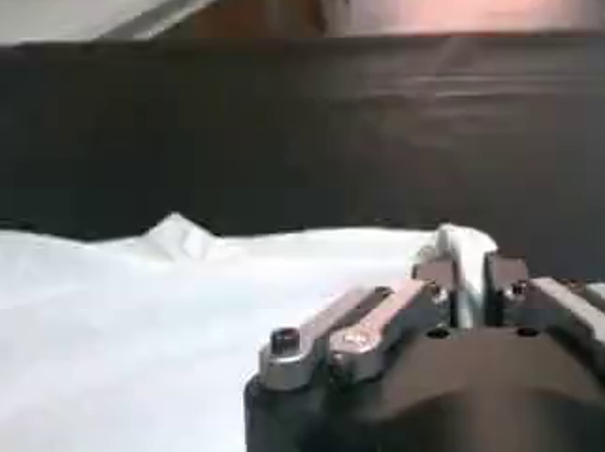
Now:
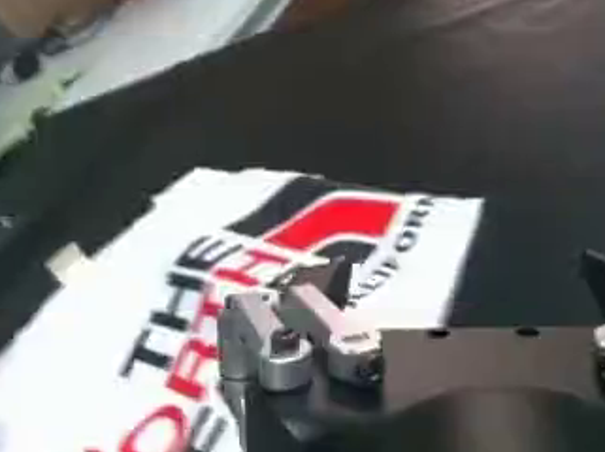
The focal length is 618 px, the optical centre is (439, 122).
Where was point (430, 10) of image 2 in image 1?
[319, 78]
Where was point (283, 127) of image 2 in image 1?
[107, 156]
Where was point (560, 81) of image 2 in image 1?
[430, 203]
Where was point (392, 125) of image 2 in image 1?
[230, 194]
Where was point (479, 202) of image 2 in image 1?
hidden
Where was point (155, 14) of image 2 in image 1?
out of view
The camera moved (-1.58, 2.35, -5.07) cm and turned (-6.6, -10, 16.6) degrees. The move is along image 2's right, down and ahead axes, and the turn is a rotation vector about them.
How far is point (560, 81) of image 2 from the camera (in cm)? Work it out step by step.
In image 1: (430, 203)
Lens distortion: small
Corrected for the turn = (430, 203) rotated by (6.6, 10, -16.6) degrees = (550, 116)
Parallax in y = 116 - 81 = 35 px
Pixels from centre = 116 - 122 = -6 px
Depth = (focal length * move down - pixels from centre * move ahead) / parallax = (618 * 2.35 - (-6) * (-5.07)) / 35 = (1452.3 - 30.42) / 35 = 1421.88 / 35 = 40.6 cm
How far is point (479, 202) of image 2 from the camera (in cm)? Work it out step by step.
In image 1: hidden, so can't triangulate
Estimated depth ~ 33.8 cm
